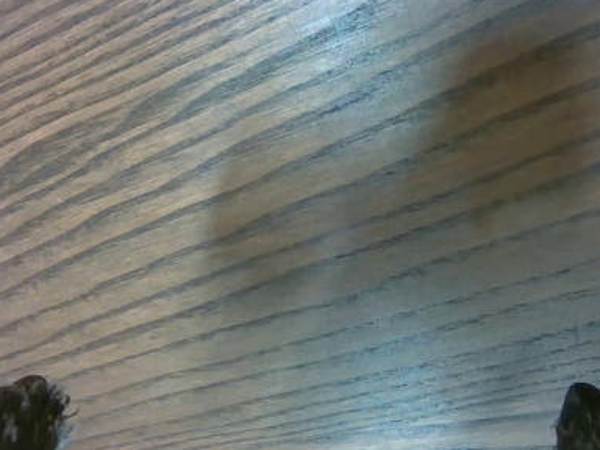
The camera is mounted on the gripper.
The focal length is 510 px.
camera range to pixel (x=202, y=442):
18 centimetres
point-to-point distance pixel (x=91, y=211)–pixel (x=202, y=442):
9 centimetres
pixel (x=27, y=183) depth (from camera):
16 centimetres
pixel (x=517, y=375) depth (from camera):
14 centimetres
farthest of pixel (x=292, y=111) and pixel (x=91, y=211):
pixel (x=91, y=211)
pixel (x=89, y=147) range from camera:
15 centimetres
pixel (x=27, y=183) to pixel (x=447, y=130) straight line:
13 centimetres
